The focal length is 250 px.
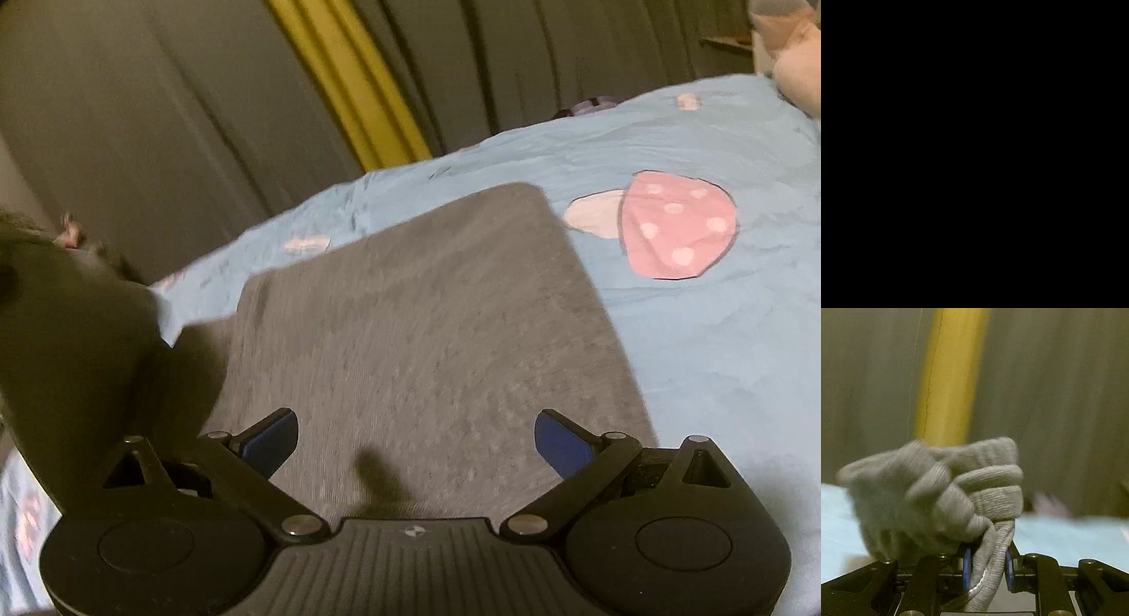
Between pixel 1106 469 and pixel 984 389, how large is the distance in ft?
2.612

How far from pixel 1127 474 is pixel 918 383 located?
1.236 m

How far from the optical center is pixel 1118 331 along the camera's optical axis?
1115 millimetres

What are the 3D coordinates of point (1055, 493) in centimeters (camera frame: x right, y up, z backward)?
(43.2, -16.5, -130.0)

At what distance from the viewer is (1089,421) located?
121.8 cm

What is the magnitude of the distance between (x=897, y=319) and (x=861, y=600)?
1.209 metres

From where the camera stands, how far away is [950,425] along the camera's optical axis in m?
1.107

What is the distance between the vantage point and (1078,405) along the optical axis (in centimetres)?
119.9

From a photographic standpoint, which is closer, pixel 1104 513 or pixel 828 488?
pixel 828 488

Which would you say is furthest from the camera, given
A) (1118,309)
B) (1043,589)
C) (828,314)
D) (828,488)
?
(1118,309)

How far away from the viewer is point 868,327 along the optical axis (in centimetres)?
97.9

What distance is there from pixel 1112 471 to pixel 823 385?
1.586 meters

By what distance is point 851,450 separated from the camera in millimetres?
1109

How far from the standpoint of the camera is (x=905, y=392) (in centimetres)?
107.6

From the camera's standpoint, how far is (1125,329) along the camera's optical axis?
111.3 centimetres

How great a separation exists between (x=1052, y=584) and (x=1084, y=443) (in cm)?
130.0

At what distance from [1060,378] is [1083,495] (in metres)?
0.648

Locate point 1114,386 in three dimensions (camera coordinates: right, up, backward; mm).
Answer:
(752, 431, -1185)

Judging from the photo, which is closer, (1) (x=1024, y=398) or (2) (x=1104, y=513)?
(1) (x=1024, y=398)

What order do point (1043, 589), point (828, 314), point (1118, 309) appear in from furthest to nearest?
point (1118, 309) → point (828, 314) → point (1043, 589)

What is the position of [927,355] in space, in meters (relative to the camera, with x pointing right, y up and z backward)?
(-0.218, 0.480, -1.055)

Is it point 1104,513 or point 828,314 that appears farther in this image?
point 1104,513

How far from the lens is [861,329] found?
3.201ft
